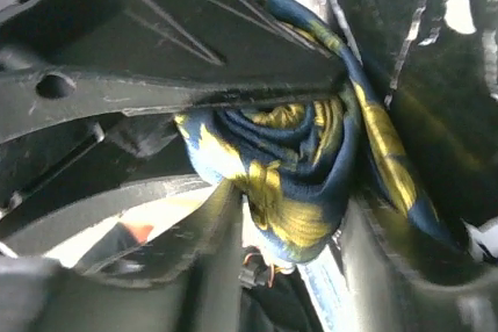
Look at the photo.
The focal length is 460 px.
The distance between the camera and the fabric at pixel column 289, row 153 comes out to 0.126 m.
